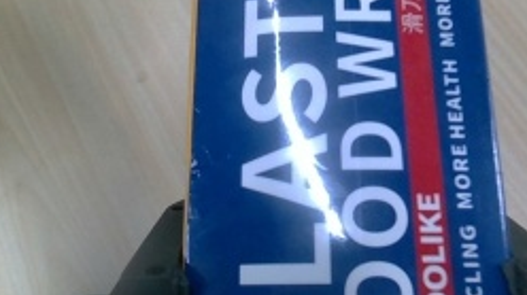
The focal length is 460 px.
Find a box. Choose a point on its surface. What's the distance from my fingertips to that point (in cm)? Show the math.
Where the fingertips would meet: at (320, 228), depth ≈ 11.2 cm
Box: at (343, 213), depth ≈ 6.5 cm
Forward = object depth − fingertip depth = 6.5 − 11.2 = -4.7 cm
Right of the fingertips ≈ -0.1 cm
Down from the fingertips ≈ -0.5 cm
Total distance = √(forward² + right² + down²) = √((-4.7)² + (-0.1)² + (-0.5)²) = 4.7 cm
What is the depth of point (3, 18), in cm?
25.9
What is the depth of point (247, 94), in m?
0.069
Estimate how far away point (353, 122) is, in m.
0.068
